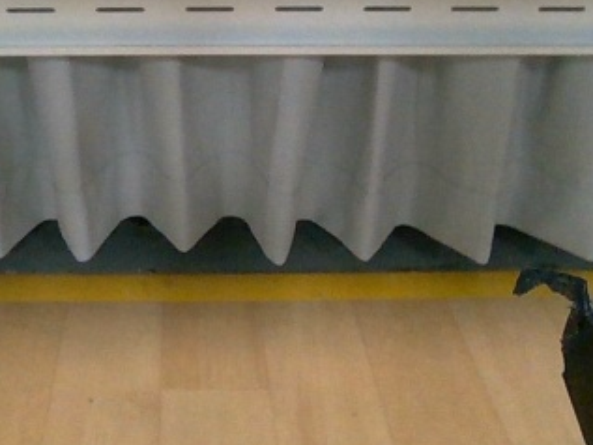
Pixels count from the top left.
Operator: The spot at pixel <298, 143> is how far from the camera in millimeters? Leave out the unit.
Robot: 859
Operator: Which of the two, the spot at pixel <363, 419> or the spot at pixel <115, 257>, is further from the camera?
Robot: spot at pixel <115, 257>
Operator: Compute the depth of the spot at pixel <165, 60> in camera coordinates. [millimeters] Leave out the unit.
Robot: 761
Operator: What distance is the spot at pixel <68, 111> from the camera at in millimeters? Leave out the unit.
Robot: 784
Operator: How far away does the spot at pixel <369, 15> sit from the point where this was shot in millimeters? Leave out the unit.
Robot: 752
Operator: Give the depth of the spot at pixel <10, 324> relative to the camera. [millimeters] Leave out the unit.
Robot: 831
